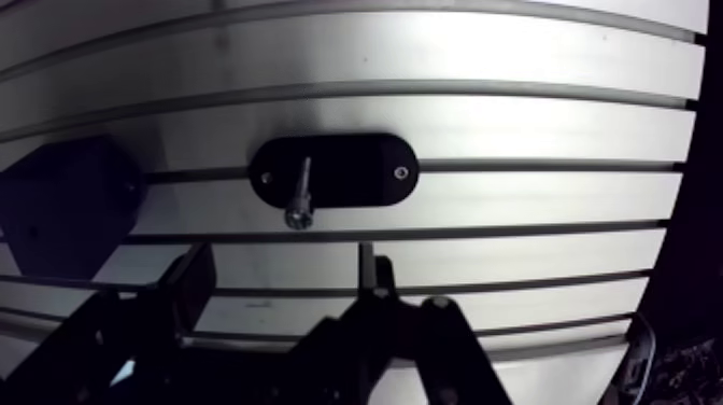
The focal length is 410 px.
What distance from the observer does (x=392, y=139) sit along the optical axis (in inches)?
9.46

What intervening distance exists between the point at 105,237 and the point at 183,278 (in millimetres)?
143

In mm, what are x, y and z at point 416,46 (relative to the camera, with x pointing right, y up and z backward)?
(34, 95, -219)

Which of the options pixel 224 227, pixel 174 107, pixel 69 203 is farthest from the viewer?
pixel 224 227

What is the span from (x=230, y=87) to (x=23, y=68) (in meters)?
0.185

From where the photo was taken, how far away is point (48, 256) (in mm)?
214

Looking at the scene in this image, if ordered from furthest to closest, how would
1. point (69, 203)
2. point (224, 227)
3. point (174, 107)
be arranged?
point (224, 227), point (174, 107), point (69, 203)

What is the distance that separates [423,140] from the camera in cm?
24.7

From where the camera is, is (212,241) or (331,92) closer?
(331,92)

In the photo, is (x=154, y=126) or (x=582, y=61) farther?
(x=154, y=126)

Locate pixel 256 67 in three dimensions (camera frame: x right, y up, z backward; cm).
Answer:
(-5.9, 8.6, -22.7)

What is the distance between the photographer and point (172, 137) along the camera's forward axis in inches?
9.81

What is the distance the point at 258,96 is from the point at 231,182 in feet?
0.198

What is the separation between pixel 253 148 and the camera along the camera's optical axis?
252 mm

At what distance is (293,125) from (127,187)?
12.5 centimetres

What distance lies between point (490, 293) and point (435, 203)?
9.3 centimetres

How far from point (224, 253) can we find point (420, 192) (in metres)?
0.147

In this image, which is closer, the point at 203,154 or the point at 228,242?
the point at 203,154

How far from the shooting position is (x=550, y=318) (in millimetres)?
316

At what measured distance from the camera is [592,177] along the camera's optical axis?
25.4 cm

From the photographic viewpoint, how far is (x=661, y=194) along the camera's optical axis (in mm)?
257

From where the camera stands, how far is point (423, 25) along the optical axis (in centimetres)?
21.3

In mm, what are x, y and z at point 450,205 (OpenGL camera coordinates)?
(61, 6, -268)
